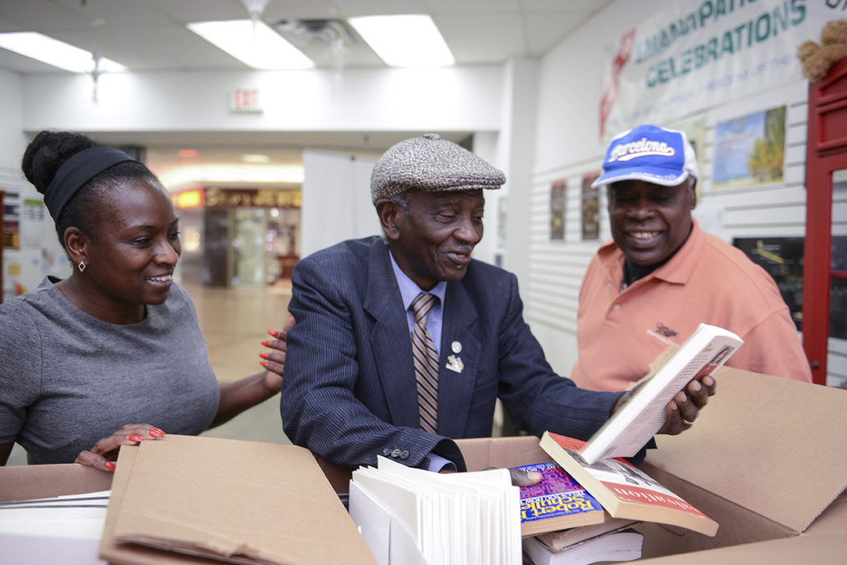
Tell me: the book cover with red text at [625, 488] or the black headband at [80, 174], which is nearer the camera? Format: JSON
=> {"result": "book cover with red text"}
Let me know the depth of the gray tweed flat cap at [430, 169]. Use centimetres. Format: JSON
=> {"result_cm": 120}
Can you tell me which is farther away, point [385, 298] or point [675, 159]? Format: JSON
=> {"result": "point [675, 159]"}
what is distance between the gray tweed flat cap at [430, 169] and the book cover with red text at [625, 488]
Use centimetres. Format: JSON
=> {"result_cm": 57}
